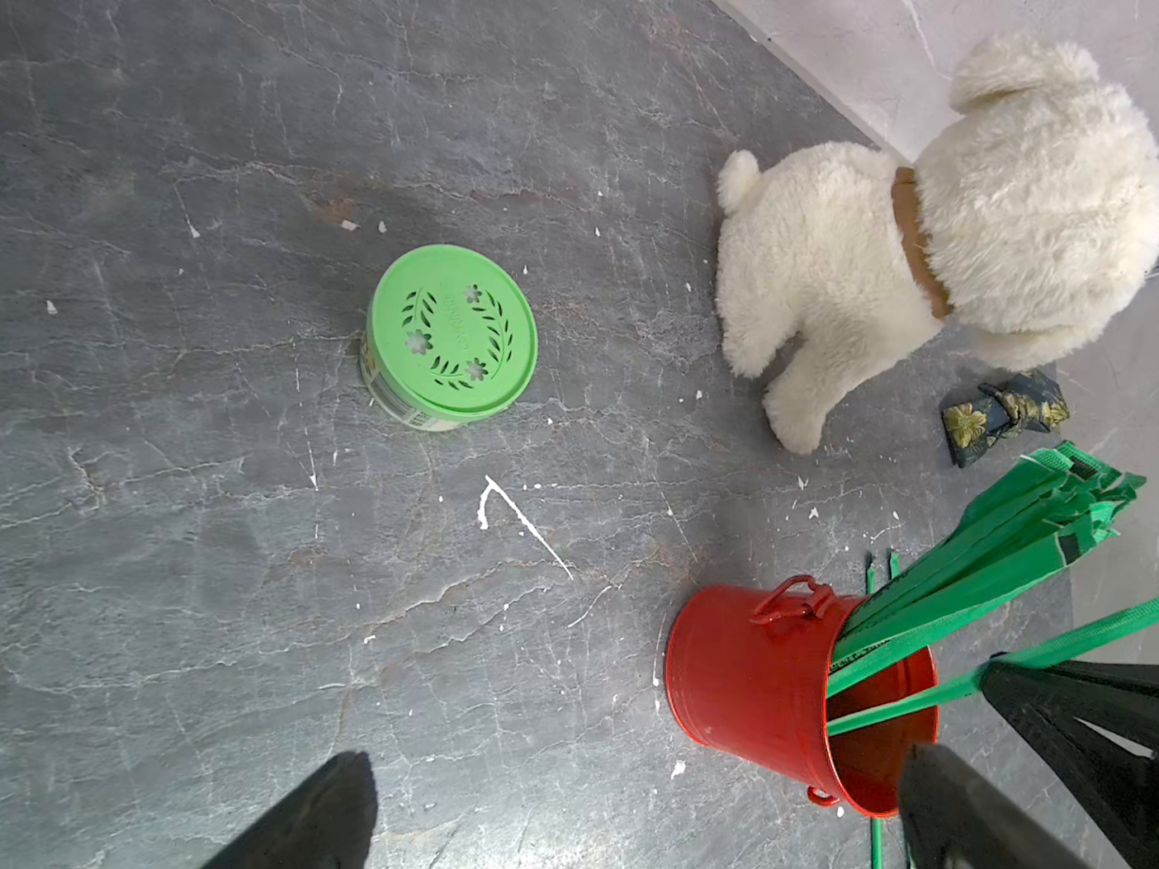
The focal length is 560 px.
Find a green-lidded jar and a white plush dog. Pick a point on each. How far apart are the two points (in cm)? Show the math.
Green-lidded jar: at (451, 328), depth ≈ 22.5 cm
White plush dog: at (1018, 235), depth ≈ 27.2 cm
Gap across the image ≈ 26.8 cm
Depth gap = 27.2 - 22.5 = 4.7 cm
Distance = √(gap across the image² + depth gap²) = √(26.8² + 4.7²) = 27.2 cm
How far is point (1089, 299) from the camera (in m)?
0.278
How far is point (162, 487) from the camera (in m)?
0.207
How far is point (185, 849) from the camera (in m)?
0.200
